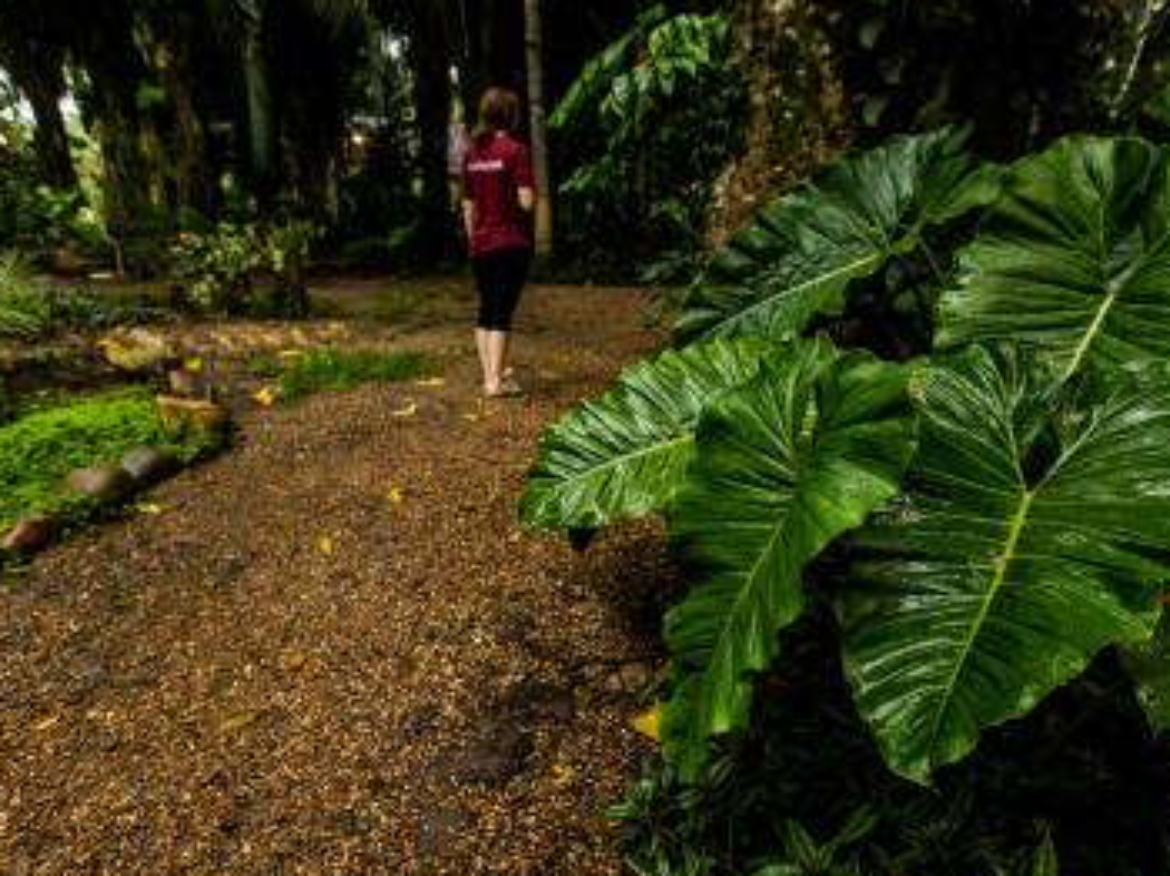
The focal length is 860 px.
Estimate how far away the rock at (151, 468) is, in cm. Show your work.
Edges: (125, 473), (176, 454)
Real size: about 21.0 cm
Apparent size = sqrt((176 - 125)^2 + (473 - 454)^2) = 54 px
Distance = focal length * real size / apparent size = 860 * 21.0 / 54 = 334.4 cm
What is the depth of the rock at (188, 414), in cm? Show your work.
Edges: (157, 408), (229, 416)
Real size: about 31.1 cm
Apparent size = sqrt((229 - 157)^2 + (416 - 408)^2) = 72 px
Distance = focal length * real size / apparent size = 860 * 31.1 / 72 = 371.5 cm
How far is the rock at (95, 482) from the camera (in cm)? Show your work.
Edges: (66, 490), (131, 480)
Real size: about 23.9 cm
Apparent size = sqrt((131 - 66)^2 + (490 - 480)^2) = 66 px
Distance = focal length * real size / apparent size = 860 * 23.9 / 66 = 311.4 cm
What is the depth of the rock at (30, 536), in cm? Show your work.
Edges: (2, 550), (59, 520)
Real size: about 21.3 cm
Apparent size = sqrt((59 - 2)^2 + (550 - 520)^2) = 64 px
Distance = focal length * real size / apparent size = 860 * 21.3 / 64 = 286.2 cm
